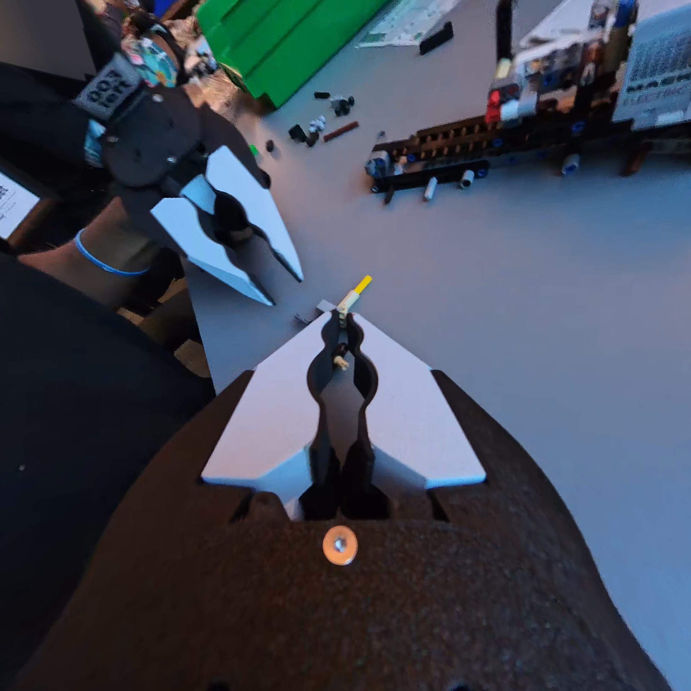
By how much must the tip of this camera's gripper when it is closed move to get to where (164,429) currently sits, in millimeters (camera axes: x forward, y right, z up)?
(56, -130, -76)

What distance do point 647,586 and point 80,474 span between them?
254 mm

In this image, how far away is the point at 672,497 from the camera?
4.00 inches

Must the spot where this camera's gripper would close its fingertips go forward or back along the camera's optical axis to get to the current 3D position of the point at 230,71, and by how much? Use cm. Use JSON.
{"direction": "forward", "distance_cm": 27.3}

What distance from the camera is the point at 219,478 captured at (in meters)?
0.064

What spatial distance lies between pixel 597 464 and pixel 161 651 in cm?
14.4

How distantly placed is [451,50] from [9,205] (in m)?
0.650

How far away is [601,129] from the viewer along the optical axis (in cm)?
14.7

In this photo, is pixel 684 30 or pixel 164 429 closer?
pixel 684 30

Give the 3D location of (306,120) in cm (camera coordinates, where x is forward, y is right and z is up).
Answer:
(35.6, -4.7, 27.6)

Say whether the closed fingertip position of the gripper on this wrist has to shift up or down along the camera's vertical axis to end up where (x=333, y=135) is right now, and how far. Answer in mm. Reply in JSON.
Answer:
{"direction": "up", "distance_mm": 205}

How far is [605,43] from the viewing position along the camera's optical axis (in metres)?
0.140

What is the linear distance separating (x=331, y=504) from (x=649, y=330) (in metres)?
0.167

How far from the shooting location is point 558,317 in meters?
0.141

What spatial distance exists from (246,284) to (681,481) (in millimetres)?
229

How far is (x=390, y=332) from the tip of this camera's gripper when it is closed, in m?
0.041

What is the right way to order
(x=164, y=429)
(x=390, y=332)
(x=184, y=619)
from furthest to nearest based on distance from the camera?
(x=164, y=429) → (x=390, y=332) → (x=184, y=619)

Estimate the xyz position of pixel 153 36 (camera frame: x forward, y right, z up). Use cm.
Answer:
(68.6, -45.5, 73.2)

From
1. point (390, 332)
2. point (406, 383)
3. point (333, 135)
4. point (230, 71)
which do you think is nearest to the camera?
point (406, 383)

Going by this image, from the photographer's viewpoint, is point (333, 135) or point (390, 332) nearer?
point (390, 332)

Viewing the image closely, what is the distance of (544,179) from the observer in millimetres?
175

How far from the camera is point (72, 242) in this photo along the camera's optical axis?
303 millimetres

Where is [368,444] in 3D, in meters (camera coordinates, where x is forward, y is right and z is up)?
(0.072, 0.006, -0.024)

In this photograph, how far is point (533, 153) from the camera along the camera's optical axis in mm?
180

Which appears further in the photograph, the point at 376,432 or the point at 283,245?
the point at 283,245

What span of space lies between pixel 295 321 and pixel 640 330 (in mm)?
193

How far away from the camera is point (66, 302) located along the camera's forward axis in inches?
8.72
